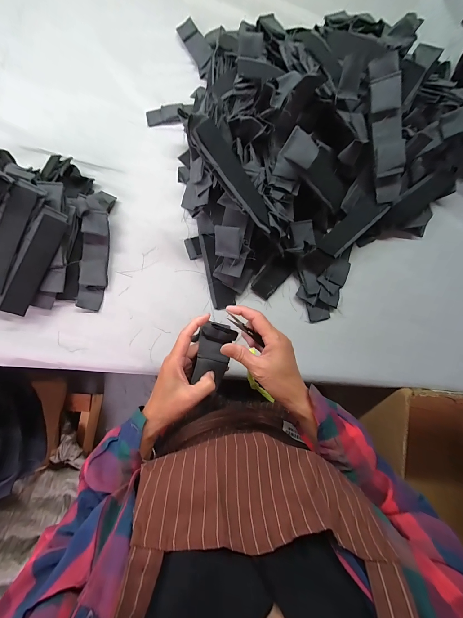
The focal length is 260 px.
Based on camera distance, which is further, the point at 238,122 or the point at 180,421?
the point at 180,421

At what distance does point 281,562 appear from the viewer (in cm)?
20.1

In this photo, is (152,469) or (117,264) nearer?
(152,469)

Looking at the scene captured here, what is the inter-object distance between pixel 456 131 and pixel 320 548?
2.123 ft

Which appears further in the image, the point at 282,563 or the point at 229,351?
the point at 229,351

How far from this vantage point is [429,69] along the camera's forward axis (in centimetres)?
43.2

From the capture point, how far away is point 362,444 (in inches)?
12.83

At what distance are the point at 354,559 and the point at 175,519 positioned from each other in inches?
5.79

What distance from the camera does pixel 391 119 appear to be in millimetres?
443

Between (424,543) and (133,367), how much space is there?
1.510 ft

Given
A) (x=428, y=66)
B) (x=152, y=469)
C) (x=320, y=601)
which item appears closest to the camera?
(x=320, y=601)

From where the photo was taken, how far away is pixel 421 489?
1064mm

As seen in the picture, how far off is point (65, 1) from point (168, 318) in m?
0.85

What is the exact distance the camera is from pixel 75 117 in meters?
0.63

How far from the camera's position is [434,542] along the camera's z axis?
25.9cm

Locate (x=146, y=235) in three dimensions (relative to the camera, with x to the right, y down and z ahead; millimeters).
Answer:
(-181, -156, 550)

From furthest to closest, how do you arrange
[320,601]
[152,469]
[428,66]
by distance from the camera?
[428,66]
[152,469]
[320,601]

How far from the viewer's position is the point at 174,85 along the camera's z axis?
675mm

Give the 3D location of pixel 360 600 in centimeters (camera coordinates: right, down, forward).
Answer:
(9.1, 20.4, 18.1)

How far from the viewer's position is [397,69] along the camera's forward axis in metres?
0.42

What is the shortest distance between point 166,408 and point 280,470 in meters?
0.14

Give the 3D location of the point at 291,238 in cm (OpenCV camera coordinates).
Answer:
(12.1, -14.2, 51.9)

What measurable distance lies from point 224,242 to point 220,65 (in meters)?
0.42
